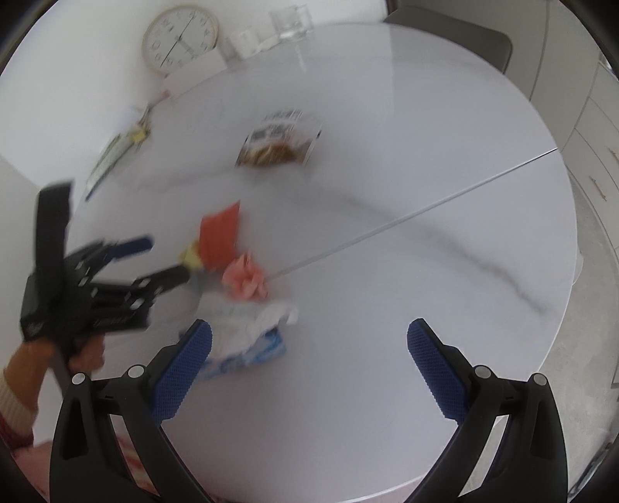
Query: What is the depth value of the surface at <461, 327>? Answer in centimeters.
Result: 17.3 centimeters
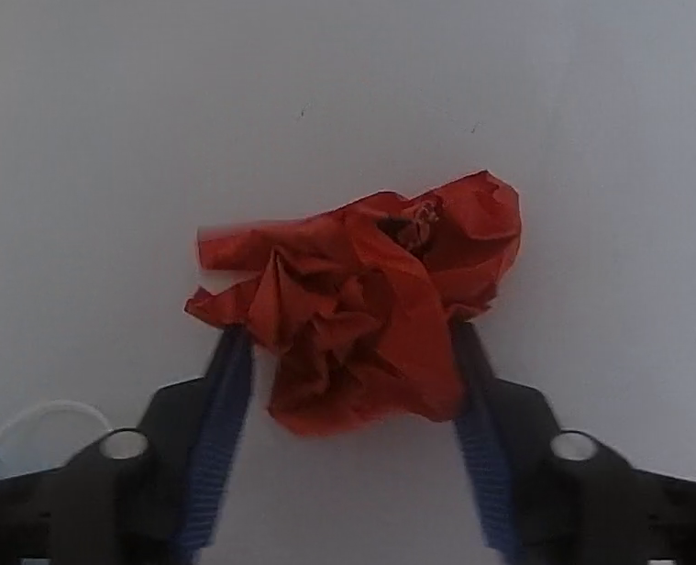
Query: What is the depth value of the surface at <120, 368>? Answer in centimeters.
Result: 14.8 centimeters
